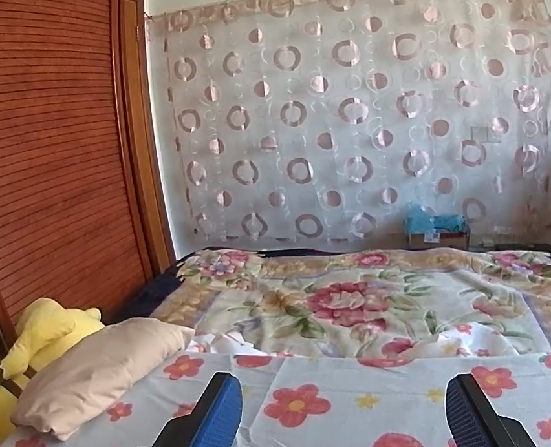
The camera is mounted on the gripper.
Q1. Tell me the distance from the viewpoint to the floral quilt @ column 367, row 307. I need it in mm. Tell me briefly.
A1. In this image, the depth of the floral quilt @ column 367, row 307 is roughly 1094 mm.

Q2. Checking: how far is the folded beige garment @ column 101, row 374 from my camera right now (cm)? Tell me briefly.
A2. The depth of the folded beige garment @ column 101, row 374 is 43.0 cm.

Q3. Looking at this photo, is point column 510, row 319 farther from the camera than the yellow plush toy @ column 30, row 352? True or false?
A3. true

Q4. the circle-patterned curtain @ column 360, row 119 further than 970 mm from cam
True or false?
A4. true

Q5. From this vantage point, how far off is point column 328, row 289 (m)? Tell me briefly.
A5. From where the picture was taken, point column 328, row 289 is about 1.249 m away.

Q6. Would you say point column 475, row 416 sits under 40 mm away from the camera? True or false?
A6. false

